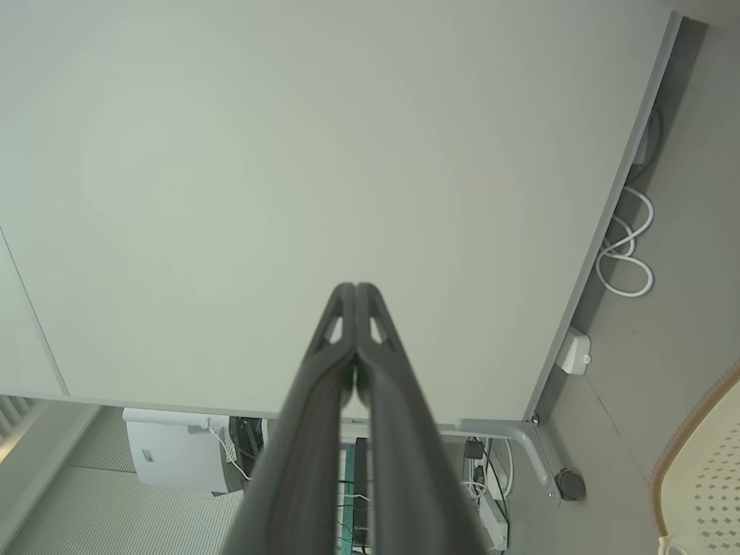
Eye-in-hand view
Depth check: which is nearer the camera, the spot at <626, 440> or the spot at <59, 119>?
spot at <59, 119>

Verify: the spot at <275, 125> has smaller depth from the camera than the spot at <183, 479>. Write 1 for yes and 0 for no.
1

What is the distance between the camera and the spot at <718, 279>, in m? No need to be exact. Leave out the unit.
0.54

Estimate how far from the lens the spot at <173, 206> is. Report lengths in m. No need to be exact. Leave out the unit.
0.68

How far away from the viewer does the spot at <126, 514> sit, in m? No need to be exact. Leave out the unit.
2.26

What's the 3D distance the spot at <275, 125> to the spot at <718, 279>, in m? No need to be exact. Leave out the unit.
0.71

